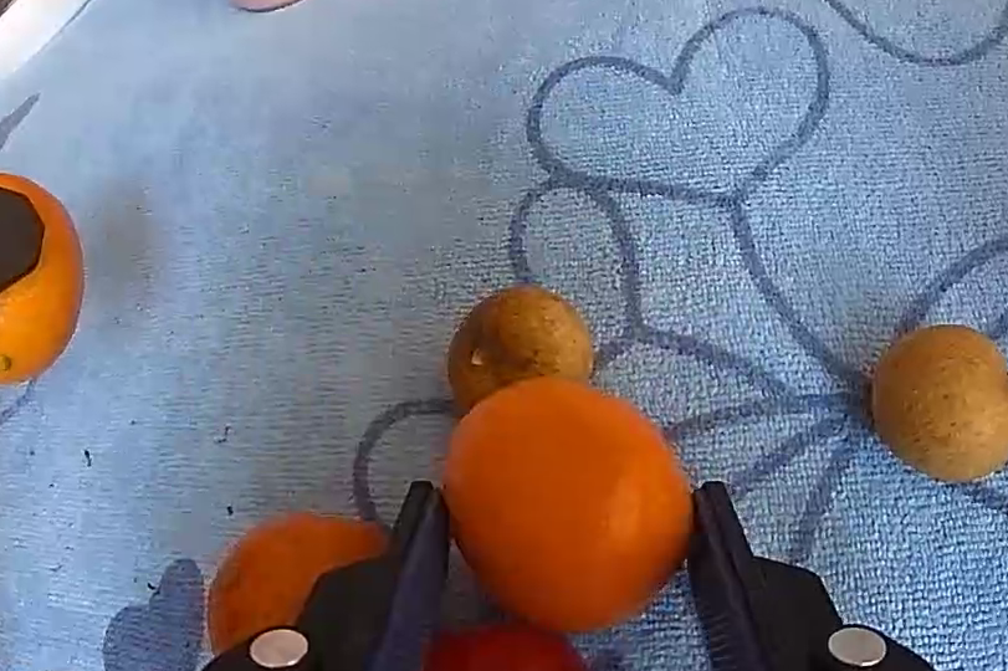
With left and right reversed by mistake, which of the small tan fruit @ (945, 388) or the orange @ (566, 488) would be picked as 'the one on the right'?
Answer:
The orange.
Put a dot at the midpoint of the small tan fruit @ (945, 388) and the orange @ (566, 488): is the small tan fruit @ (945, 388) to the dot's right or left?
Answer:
Right.
